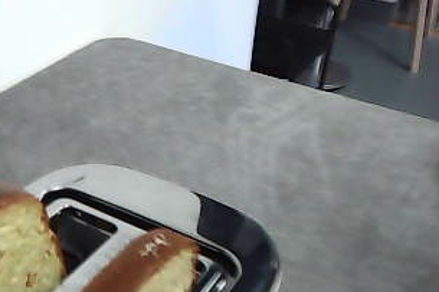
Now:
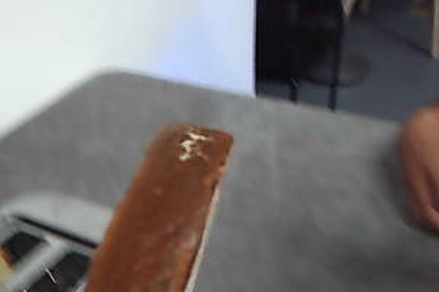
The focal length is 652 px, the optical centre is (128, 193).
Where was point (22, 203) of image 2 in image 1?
[69, 174]
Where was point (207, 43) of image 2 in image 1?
[212, 25]
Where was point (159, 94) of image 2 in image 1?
[176, 68]
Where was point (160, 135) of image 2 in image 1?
moved
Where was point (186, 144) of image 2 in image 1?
moved
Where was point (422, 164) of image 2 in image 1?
out of view
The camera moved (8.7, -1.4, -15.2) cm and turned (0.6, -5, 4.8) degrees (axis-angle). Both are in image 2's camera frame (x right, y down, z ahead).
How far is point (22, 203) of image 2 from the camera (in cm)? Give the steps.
In image 1: (69, 174)
Lens distortion: small
Without the rotation = (69, 174) rotated by (-0.6, 5, -4.8) degrees = (125, 183)
Parallax in x = 125 - 22 = 103 px
Pixels from centre = 125 - 128 = -3 px
Depth = (focal length · move right - pixels from centre · move ahead) / parallax = (652 · 8.7 - (-3) · (-15.2)) / 103 = (5672.4 - 45.6) / 103 = 5626.8 / 103 = 54.6 cm
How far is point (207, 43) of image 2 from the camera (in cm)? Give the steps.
In image 1: (212, 25)
Lens distortion: small
Without the rotation = (212, 25) rotated by (-0.6, 5, -4.8) degrees = (256, 21)
Parallax in x = 256 - 207 = 49 px
Pixels from centre = 256 - 128 = 128 px
Depth = (focal length · move right - pixels from centre · move ahead) / parallax = (652 · 8.7 - 128 · (-15.2)) / 49 = (5672.4 - (-1945.6)) / 49 = 7618 / 49 = 155.5 cm
